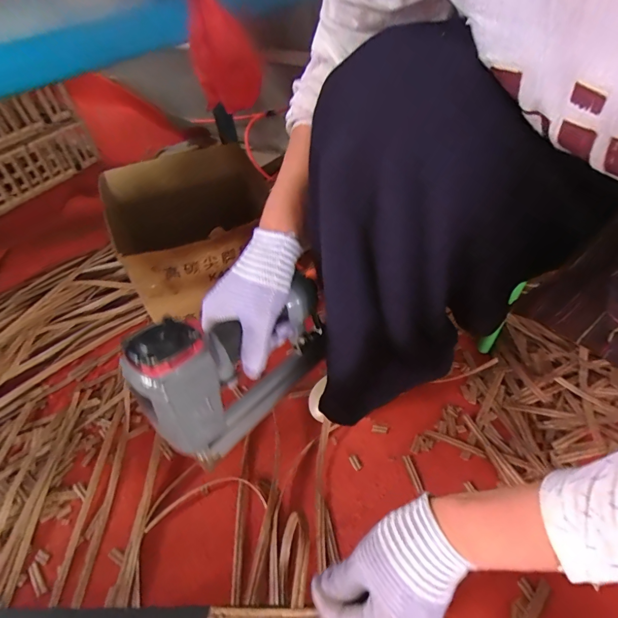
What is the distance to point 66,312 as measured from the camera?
754 millimetres

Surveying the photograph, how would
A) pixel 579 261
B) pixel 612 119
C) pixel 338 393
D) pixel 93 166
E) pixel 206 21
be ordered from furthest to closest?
pixel 93 166
pixel 206 21
pixel 338 393
pixel 579 261
pixel 612 119

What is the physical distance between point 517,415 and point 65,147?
1.334 meters

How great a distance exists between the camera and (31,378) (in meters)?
0.691

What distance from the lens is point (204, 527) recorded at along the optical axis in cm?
52.2

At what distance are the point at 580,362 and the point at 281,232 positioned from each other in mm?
583

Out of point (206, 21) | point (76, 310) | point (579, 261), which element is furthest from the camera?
point (76, 310)

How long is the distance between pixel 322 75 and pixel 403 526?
388 millimetres

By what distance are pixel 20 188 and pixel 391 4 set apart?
1.232 metres

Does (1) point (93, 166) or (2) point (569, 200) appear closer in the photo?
(2) point (569, 200)

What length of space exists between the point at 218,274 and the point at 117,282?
1.019 feet

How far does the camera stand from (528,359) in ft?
2.102

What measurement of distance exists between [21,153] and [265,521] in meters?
1.142

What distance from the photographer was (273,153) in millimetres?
1151

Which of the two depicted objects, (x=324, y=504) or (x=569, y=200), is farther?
(x=324, y=504)

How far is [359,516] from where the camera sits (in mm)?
524

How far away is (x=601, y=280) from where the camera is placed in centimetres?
35.0

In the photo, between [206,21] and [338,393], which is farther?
[206,21]

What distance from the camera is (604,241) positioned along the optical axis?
31.0 cm

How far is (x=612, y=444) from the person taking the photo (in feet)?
1.768

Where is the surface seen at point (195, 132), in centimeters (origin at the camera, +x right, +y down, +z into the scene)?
(-37.4, -58.4, 120.9)

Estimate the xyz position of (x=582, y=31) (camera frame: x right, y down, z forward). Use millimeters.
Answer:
(123, -125, 165)

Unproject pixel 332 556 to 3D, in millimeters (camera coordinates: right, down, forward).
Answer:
(32, 332, 492)
